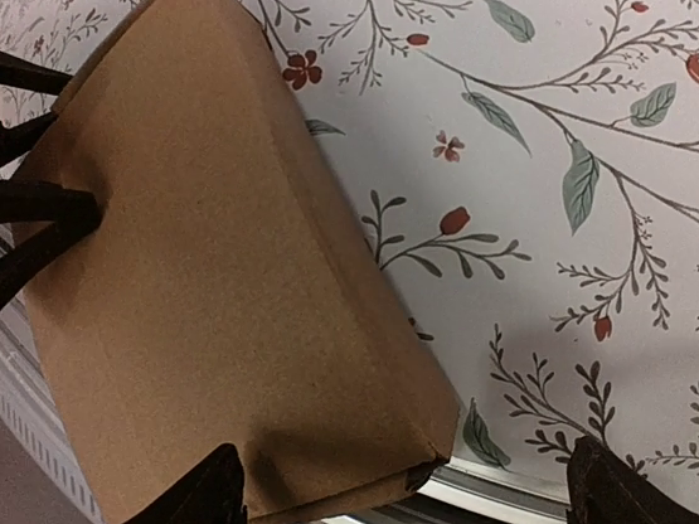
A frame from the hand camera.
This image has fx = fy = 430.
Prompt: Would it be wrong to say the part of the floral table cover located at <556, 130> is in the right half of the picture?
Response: no

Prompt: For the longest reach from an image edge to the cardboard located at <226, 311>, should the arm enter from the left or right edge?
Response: right

